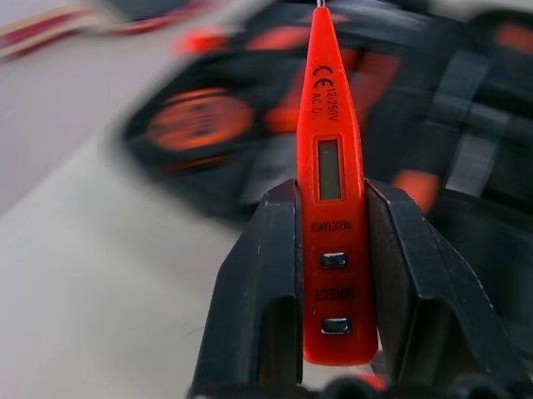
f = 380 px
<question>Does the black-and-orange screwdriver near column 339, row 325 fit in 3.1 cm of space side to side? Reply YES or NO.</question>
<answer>YES</answer>
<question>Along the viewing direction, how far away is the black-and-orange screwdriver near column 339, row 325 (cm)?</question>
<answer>8</answer>
